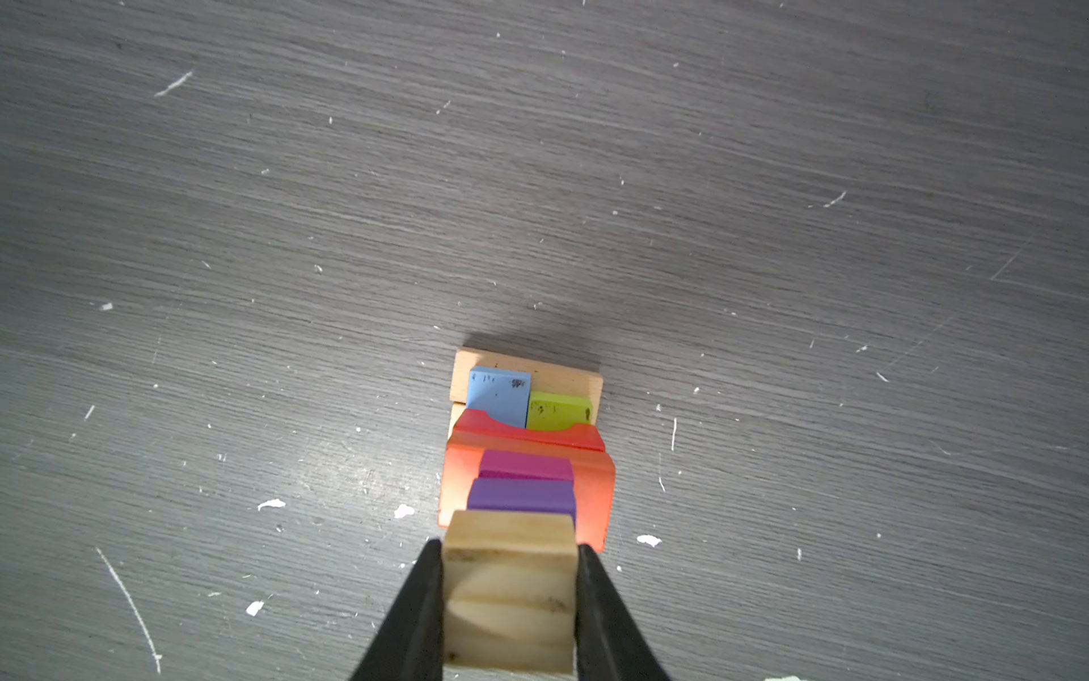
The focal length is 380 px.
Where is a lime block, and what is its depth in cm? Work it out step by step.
Pixel: (556, 410)
Edge pixels: (527, 409), (591, 416)
Size in the image = √((591 - 527)² + (416 - 409)²) = 64 px
Physical size ≈ 2.9 cm
Depth = focal length × physical size / size in the image = 380 × 2.9 / 64 = 17.2 cm
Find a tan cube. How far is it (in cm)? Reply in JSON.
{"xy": [509, 589], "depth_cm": 8.4}
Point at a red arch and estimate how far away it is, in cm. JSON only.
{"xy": [531, 437], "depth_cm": 15.0}
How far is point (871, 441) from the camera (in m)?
0.20
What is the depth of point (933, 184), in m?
0.19
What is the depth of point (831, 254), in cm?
19.4
